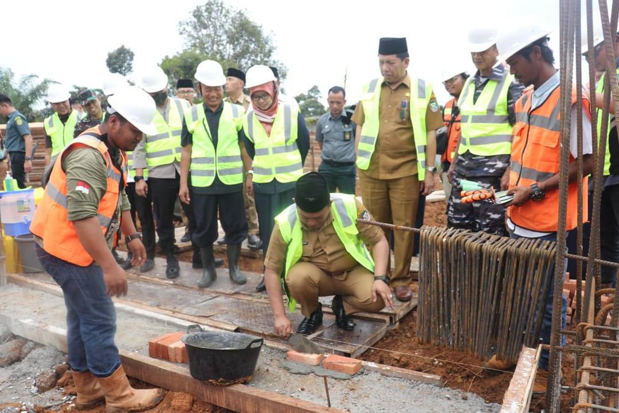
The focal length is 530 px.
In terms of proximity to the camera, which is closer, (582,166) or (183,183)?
(582,166)

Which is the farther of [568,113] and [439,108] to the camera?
[439,108]

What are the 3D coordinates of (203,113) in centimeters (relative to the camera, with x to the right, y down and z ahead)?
(-107, -93, 530)

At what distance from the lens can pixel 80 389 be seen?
10.8 feet

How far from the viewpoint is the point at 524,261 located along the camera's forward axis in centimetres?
280

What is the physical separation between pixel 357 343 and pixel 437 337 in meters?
0.81

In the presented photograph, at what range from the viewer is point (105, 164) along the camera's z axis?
2916mm

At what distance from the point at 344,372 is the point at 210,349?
89 centimetres

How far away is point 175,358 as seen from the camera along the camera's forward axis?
139 inches

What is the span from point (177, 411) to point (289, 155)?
8.89 feet

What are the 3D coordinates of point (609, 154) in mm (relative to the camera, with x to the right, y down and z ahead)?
(2401, -420, 4219)

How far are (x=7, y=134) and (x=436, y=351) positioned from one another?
833 cm

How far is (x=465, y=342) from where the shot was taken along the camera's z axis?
123 inches

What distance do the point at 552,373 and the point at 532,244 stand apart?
67 centimetres

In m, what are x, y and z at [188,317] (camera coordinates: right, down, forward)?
(-1.01, 0.93, 4.40)

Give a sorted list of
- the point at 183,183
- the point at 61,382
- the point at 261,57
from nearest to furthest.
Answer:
the point at 61,382
the point at 183,183
the point at 261,57

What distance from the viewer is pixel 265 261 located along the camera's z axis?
3938 millimetres

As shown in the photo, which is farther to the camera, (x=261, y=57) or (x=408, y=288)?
(x=261, y=57)

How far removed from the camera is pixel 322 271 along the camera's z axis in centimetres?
410

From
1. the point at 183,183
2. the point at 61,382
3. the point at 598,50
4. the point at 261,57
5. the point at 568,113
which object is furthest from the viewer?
the point at 261,57

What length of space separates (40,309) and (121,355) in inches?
62.4

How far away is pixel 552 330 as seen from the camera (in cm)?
253

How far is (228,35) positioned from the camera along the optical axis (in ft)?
123
